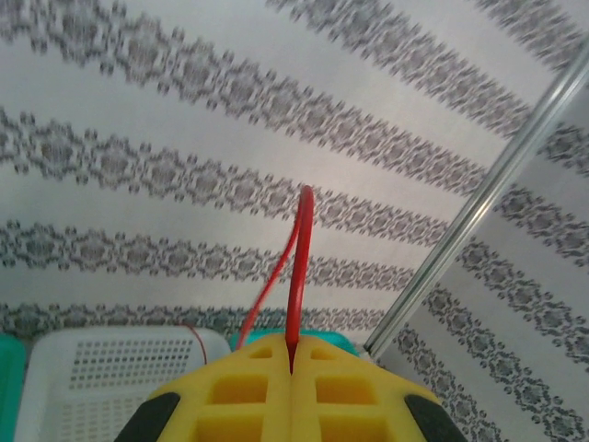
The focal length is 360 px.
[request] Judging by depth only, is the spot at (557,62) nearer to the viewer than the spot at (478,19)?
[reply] no
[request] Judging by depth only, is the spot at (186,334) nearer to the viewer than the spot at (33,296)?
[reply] no
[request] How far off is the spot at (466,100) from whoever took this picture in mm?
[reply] 612
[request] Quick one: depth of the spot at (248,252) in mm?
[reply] 608
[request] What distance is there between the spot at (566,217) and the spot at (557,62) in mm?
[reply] 280
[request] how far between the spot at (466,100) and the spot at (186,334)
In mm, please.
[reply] 602
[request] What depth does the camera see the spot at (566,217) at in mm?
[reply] 647
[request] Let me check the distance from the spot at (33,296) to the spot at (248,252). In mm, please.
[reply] 309
